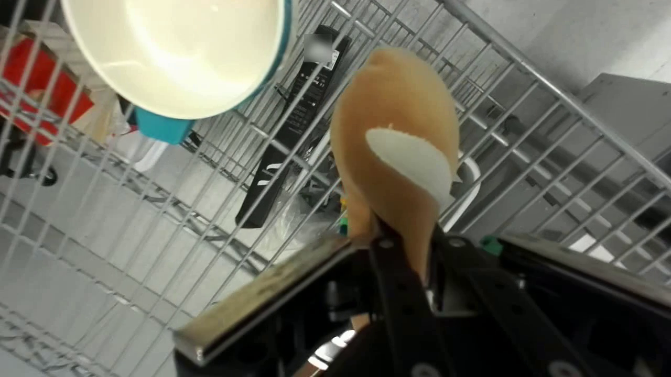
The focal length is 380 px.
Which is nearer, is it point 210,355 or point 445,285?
point 210,355

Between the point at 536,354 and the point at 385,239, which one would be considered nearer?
the point at 536,354

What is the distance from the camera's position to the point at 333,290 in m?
0.115

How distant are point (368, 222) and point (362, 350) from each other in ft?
0.200

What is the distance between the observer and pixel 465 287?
106mm

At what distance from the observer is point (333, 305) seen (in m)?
0.120

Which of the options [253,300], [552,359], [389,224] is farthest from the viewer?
[389,224]

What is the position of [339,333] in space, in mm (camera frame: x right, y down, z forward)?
(1, 46, 123)

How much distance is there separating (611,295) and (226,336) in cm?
9.8

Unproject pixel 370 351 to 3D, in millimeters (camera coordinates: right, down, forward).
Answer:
(7, 36, 87)

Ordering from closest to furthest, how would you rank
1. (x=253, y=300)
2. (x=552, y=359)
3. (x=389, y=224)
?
(x=552, y=359)
(x=253, y=300)
(x=389, y=224)

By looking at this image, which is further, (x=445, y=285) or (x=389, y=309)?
(x=445, y=285)

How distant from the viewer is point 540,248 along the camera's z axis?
12.4 centimetres

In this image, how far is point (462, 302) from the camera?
109mm

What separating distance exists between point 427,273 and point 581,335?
0.155 feet

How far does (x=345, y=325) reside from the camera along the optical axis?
12.4cm

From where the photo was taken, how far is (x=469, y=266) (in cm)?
11.6

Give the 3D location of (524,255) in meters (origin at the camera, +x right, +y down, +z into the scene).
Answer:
(0.058, 0.020, 0.119)

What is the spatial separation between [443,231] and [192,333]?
91 millimetres

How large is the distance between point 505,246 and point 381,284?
2.01 inches

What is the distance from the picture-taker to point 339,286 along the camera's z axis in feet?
0.380

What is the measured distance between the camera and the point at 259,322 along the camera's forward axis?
0.092m

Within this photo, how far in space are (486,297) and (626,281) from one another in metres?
0.046
